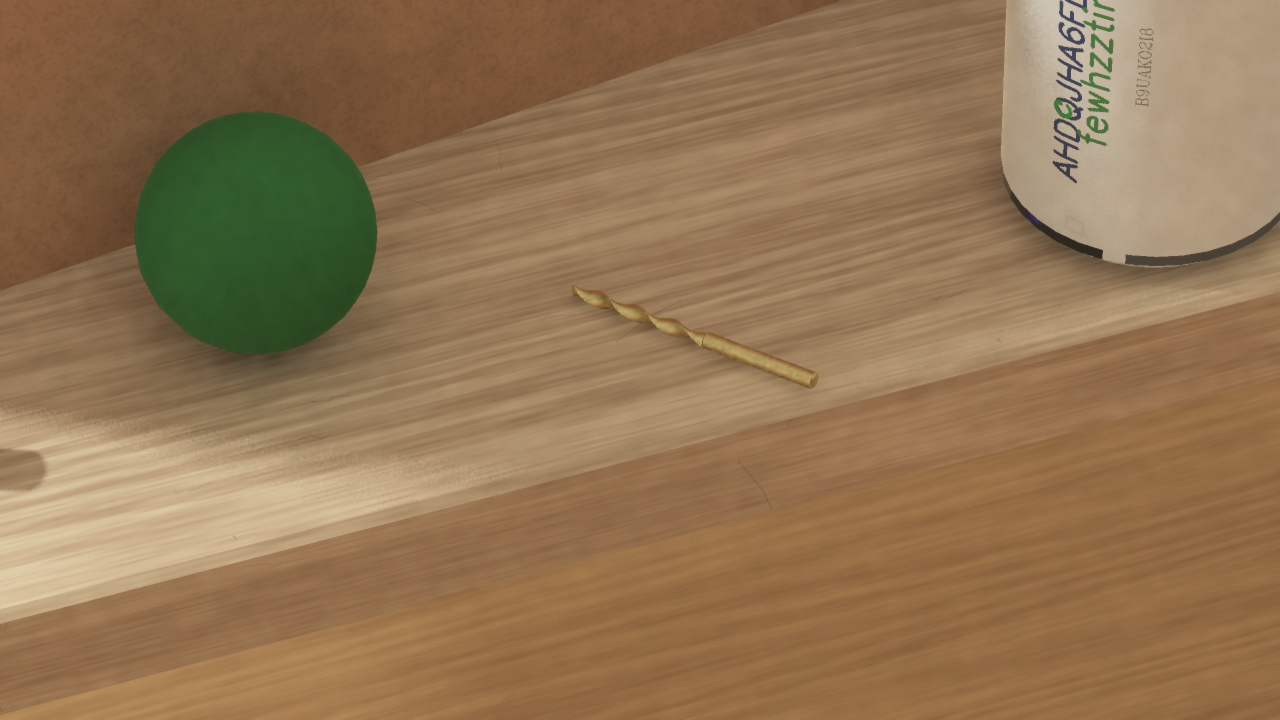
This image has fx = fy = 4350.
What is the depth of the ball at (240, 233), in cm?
89.9
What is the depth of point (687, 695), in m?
2.042
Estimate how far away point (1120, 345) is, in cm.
92.1
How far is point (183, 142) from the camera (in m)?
0.899
